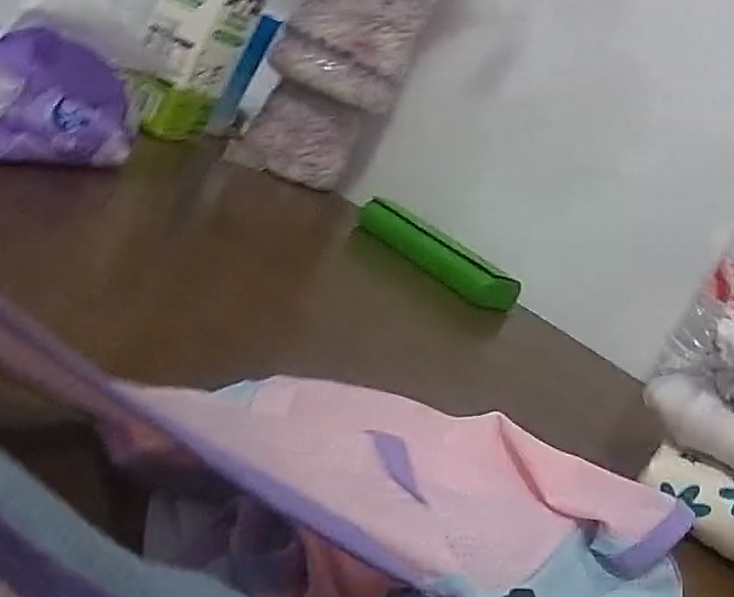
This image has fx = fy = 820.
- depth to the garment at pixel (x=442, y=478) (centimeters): 34.2
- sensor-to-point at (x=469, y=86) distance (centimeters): 83.9
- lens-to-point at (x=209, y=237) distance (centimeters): 54.1
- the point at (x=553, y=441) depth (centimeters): 47.7
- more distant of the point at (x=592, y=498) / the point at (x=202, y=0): point at (x=202, y=0)
